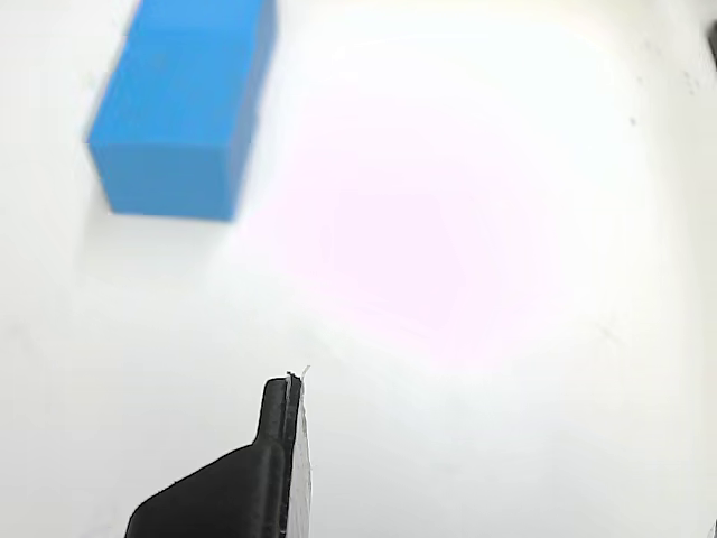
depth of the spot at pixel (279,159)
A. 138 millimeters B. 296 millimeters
B. 296 millimeters

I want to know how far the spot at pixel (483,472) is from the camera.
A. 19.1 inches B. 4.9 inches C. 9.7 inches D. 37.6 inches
C. 9.7 inches

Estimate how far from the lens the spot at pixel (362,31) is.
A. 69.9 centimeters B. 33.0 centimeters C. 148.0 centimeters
B. 33.0 centimeters

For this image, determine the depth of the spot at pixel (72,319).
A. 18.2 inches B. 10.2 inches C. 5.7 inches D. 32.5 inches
B. 10.2 inches

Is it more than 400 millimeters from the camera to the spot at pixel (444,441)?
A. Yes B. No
B. No

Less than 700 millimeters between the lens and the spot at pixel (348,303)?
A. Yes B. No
A. Yes

